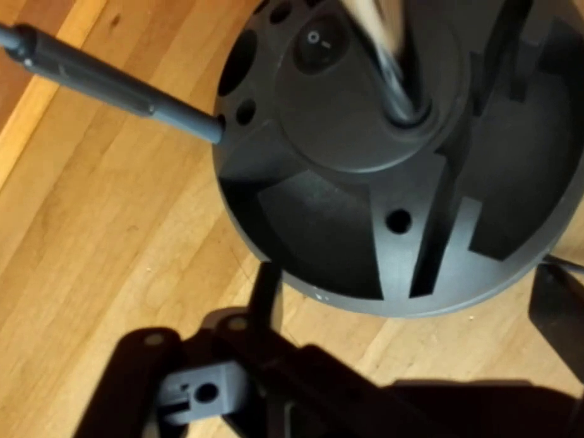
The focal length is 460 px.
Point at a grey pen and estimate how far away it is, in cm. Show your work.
Location: (95, 72)
Endpoints: (85, 94), (102, 61)
Apparent size = √((102 − 85)² + (94 − 61)²) = 37 px
Real size ≈ 1.2 cm
Depth = focal length × real size ÷ apparent size = 460 × 1.2 ÷ 37 = 14.9 cm
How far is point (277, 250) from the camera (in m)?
0.20
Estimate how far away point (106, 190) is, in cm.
29.7
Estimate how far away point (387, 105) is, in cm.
14.8
